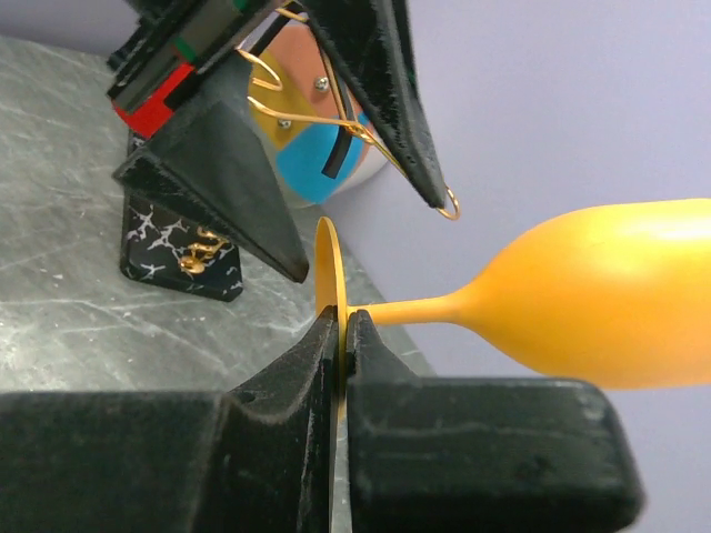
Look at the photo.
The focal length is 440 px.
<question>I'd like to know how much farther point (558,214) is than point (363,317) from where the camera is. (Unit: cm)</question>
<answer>about 52.1 cm</answer>
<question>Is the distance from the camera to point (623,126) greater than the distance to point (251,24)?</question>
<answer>yes</answer>
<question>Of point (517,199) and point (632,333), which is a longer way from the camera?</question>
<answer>point (517,199)</answer>
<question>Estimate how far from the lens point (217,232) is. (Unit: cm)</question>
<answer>about 17.3 cm</answer>
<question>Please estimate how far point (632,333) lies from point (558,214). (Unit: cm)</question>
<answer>about 55.5 cm</answer>
